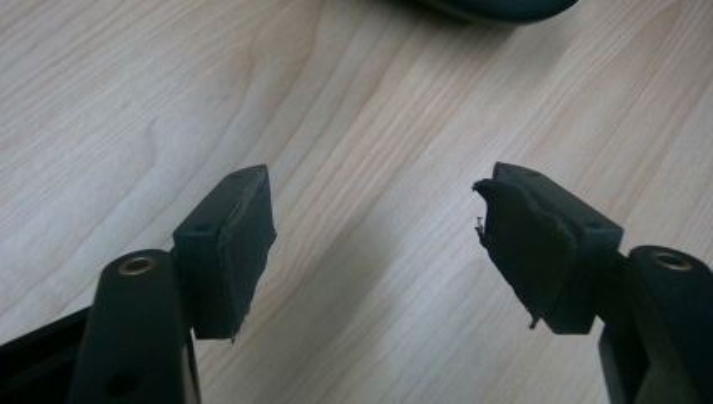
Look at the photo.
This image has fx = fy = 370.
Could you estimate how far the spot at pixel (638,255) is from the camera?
7.0 centimeters
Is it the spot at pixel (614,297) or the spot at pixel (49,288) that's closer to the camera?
the spot at pixel (614,297)
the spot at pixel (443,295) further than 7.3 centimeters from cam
yes
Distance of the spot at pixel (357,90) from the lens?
15.6 centimeters
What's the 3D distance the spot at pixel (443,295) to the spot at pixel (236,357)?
8.1 centimeters
